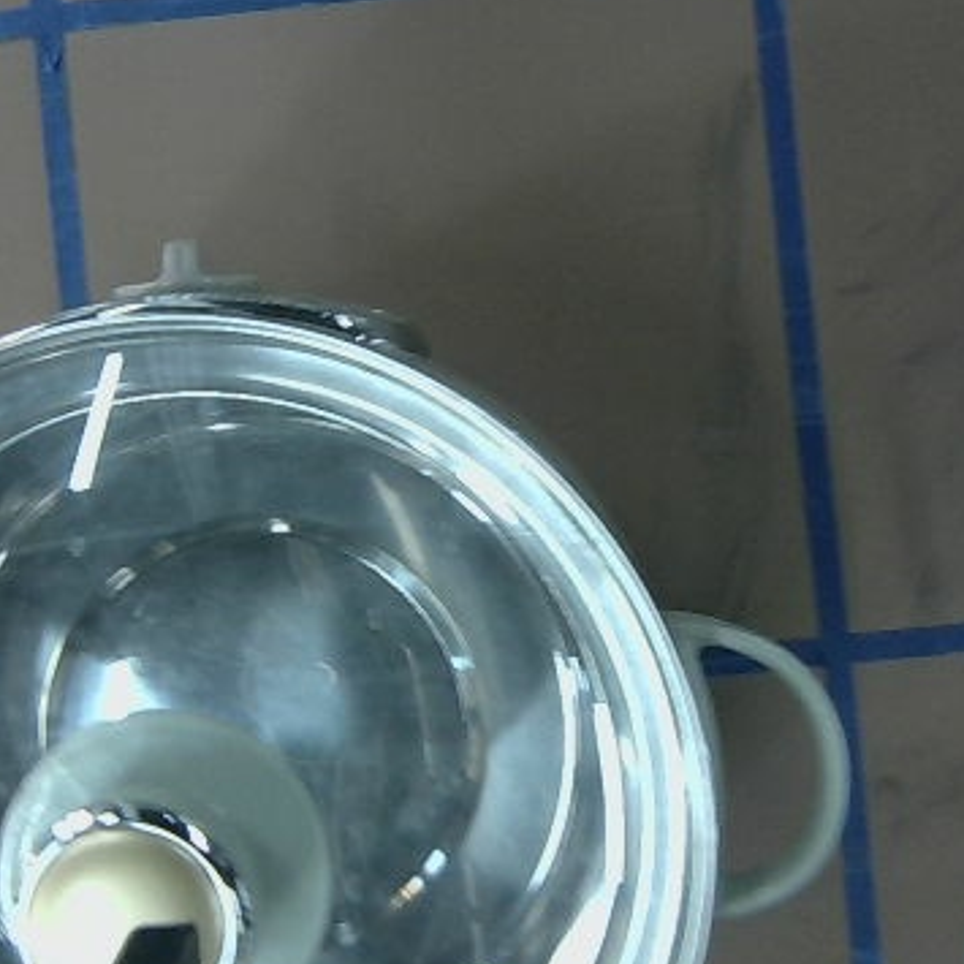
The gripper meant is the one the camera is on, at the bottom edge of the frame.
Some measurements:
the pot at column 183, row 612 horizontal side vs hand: left
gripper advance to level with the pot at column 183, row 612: 0.203m
